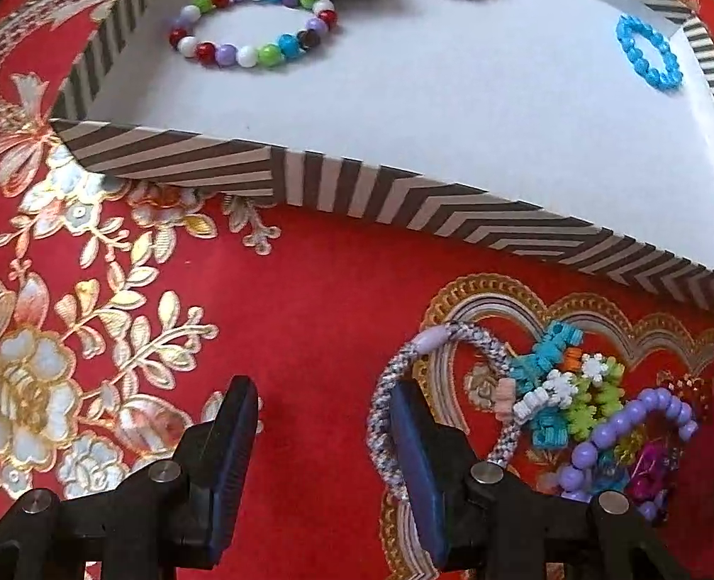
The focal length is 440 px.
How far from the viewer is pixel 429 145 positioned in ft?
0.540

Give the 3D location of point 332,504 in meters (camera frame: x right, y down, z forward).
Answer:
(-0.007, 0.068, 0.127)

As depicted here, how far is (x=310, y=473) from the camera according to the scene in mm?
129

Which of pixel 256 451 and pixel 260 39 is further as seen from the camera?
pixel 260 39

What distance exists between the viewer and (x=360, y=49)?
17.4 cm

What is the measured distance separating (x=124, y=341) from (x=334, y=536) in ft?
0.311

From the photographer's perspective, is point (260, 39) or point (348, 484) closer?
point (348, 484)

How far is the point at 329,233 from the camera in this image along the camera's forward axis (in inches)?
5.93

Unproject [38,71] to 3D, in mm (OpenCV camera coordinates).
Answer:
(-158, -112, 156)

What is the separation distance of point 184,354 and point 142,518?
0.076 meters

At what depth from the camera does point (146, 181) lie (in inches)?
5.76

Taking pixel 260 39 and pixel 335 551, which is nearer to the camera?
pixel 335 551

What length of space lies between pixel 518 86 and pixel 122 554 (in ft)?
0.725

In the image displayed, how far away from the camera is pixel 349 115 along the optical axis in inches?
6.42

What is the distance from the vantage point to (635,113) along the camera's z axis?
19.3 cm

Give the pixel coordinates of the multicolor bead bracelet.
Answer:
[254,27]

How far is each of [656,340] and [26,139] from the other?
293mm

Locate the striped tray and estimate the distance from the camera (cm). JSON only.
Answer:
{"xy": [470, 211], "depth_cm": 12.7}

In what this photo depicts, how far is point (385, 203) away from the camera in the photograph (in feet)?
0.431
